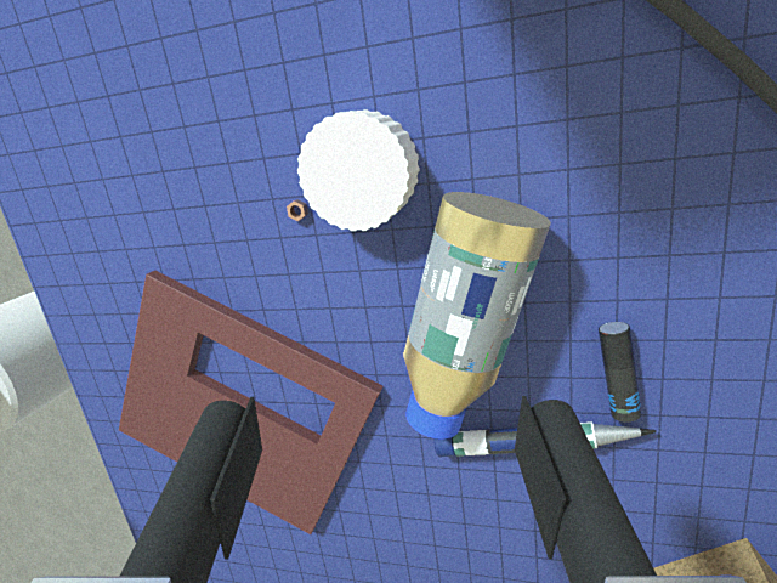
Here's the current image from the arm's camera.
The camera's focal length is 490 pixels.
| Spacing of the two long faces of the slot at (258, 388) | 3.7cm |
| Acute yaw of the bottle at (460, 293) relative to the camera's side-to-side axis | 78 deg |
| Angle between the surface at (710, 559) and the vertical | 0 deg |
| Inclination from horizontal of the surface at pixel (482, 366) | 38 deg |
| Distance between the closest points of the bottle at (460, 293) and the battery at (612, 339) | 4.2cm |
